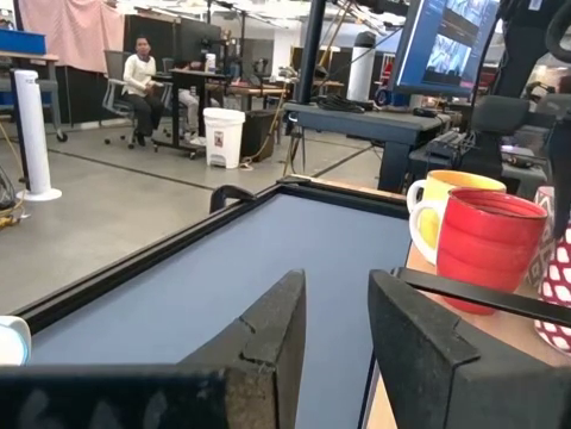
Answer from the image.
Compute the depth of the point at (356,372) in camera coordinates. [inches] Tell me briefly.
The point at (356,372) appears at a camera distance of 13.4 inches.
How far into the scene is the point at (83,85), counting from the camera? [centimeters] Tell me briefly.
Seen from the camera, the point at (83,85) lies at a depth of 429.3 centimeters.
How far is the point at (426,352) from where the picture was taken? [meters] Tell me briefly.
In camera coordinates, the point at (426,352) has a depth of 0.067 meters.
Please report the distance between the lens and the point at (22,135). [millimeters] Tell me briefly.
The z-distance from the camera to the point at (22,135) is 2589 millimeters.
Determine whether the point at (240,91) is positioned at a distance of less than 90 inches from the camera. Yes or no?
No.
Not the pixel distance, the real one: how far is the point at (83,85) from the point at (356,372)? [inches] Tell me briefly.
Between the point at (83,85) and the point at (356,372), the distance is 189.4 inches.
